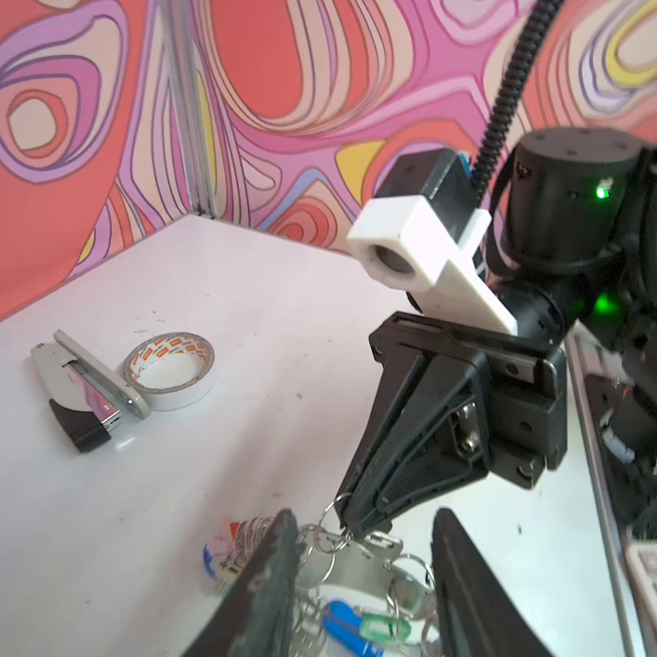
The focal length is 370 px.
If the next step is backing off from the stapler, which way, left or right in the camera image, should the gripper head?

right

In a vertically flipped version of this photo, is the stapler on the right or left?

left

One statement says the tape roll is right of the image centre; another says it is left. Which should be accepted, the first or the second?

the second

